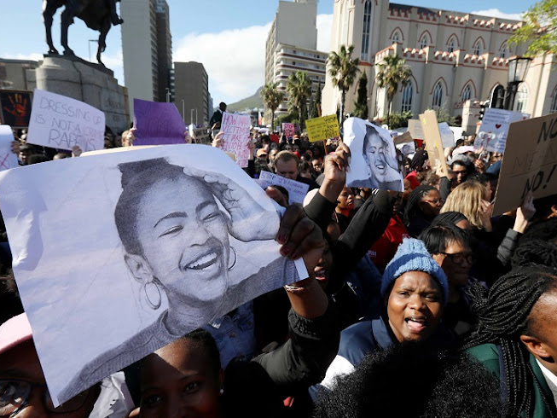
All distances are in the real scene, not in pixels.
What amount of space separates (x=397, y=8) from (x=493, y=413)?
6458cm

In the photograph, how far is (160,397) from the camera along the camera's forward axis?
1234 millimetres

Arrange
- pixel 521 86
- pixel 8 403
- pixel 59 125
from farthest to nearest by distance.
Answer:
1. pixel 521 86
2. pixel 59 125
3. pixel 8 403

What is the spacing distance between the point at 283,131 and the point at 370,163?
12.1m

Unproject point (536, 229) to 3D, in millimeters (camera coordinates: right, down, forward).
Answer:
(2032, 165, 2643)

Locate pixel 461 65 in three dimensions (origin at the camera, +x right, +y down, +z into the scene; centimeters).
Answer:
(2415, -1900, 4472)

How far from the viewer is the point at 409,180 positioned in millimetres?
5106

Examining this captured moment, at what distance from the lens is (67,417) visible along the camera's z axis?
3.42 ft

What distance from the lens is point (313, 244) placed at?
3.56 ft

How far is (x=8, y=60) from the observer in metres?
50.5

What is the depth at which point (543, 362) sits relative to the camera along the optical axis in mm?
1317

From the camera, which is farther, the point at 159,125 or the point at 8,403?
the point at 159,125

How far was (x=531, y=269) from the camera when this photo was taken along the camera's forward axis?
151 centimetres

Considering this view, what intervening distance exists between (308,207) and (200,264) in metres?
0.94

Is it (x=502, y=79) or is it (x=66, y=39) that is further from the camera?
(x=502, y=79)

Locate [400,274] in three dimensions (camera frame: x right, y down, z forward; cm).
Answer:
(68, 36, 188)

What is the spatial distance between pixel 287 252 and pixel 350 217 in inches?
102

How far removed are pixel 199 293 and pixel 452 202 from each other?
3.00m

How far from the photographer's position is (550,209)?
3.35m

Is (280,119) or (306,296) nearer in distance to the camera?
(306,296)

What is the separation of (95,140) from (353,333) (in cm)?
369

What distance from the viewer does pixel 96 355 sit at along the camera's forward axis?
30.5 inches

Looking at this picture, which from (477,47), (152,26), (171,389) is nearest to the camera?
(171,389)
